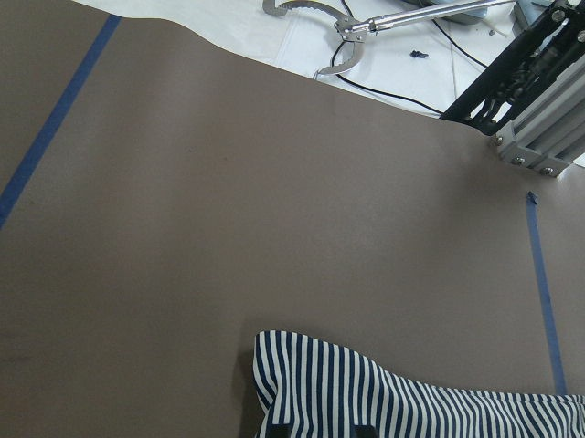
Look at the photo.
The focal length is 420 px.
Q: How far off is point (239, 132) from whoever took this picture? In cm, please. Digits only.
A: 34.2
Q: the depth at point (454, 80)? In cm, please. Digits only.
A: 63.6
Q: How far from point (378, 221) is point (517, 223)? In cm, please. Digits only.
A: 13.9
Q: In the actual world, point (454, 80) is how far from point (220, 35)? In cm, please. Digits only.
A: 34.9
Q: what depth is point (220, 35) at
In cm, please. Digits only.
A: 54.9
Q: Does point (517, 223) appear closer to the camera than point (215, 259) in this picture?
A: no
